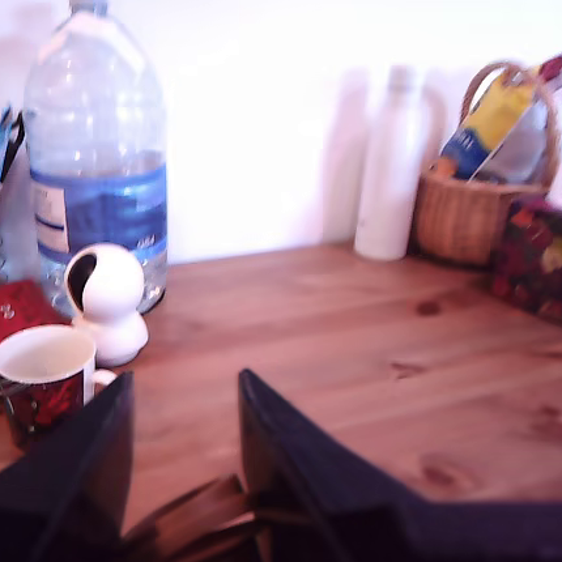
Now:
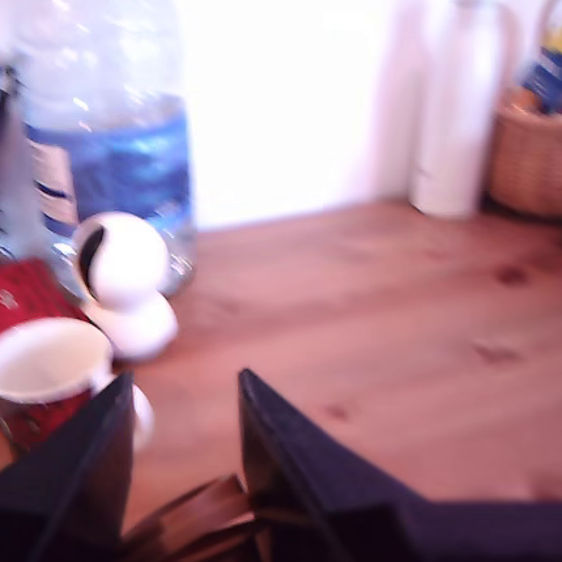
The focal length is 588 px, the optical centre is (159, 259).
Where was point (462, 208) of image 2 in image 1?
[392, 253]
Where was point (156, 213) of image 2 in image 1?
[136, 246]
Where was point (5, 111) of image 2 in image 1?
[11, 157]
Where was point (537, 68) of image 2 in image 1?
[454, 143]
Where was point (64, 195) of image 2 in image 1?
[61, 228]
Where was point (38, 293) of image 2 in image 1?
[33, 307]
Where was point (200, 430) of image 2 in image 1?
[165, 420]
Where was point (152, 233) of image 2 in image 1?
[134, 261]
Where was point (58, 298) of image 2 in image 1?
[49, 312]
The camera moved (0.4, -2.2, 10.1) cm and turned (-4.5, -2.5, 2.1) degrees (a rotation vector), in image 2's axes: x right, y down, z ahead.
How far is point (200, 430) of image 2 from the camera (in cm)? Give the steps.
Match in image 1: (165, 420)
Lens distortion: small
Without the rotation = (165, 420) rotated by (4.5, 2.5, -2.1) degrees = (195, 371)
Shift in y = 371 - 430 = -59 px
Pixels from centre = 371 - 259 = 112 px
Depth = (focal length * move down - pixels from centre * move ahead) / shift = (588 * (-2.2) - 112 * 10.1) / (-59) = (-1293.6 - 1131.2) / (-59) = -2424.8 / (-59) = 41.1 cm
